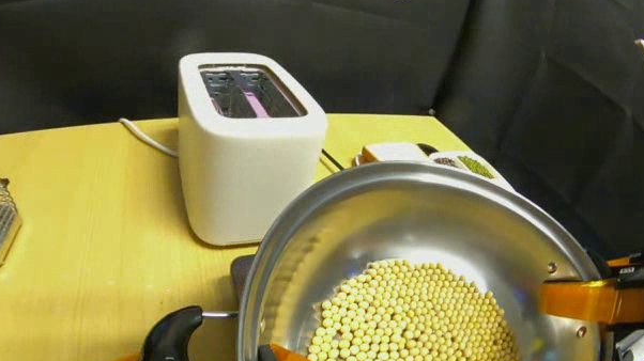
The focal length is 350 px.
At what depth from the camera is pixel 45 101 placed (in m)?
0.50

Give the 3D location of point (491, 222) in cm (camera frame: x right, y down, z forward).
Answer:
(15.4, 3.8, 27.8)

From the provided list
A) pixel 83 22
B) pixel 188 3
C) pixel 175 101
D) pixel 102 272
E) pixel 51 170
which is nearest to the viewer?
pixel 102 272

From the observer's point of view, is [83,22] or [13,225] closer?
[13,225]

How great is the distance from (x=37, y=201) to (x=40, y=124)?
0.32 m

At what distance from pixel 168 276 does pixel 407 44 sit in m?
0.89

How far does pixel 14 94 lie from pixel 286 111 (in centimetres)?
55.2

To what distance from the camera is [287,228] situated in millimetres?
185

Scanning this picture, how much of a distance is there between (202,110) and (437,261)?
24.7 centimetres

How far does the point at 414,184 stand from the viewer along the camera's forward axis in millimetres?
257

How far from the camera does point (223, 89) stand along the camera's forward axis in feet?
1.29

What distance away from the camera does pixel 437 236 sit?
28.3 cm

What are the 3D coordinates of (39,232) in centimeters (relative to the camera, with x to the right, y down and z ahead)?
(-32.2, 6.8, 30.0)

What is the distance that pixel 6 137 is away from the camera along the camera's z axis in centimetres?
41.5

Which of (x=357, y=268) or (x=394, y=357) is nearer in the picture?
(x=394, y=357)

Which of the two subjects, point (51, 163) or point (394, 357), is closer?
point (394, 357)

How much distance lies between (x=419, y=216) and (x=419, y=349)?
0.12 m

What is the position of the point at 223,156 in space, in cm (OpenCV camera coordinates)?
(-8.2, -2.3, 28.0)

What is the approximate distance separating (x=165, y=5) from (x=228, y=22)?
5.28 inches

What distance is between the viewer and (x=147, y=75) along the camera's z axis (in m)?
0.59

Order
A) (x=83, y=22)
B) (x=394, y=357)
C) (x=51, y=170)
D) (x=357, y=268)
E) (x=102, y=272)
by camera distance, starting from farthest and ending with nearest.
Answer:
(x=83, y=22)
(x=51, y=170)
(x=102, y=272)
(x=357, y=268)
(x=394, y=357)

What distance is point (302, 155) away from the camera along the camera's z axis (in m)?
0.31

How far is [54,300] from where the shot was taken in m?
0.24
